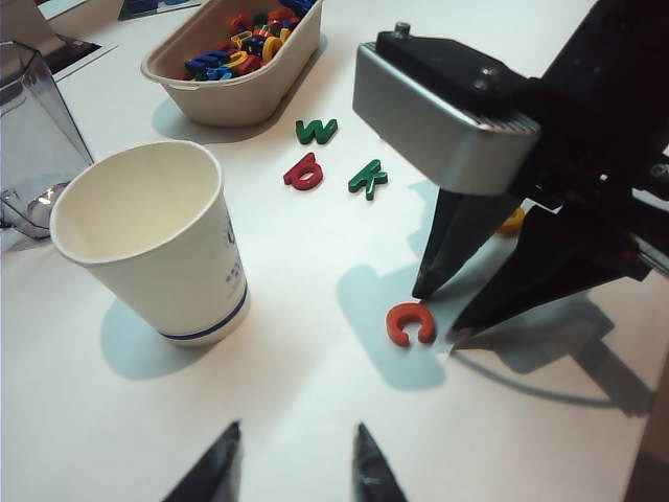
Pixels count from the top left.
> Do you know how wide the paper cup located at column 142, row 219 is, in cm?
6.2 cm
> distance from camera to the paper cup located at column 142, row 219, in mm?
243 mm
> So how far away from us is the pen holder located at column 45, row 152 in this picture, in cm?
28.3 cm
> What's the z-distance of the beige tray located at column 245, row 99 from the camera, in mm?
349 mm
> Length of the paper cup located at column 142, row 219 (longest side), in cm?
9.4 cm
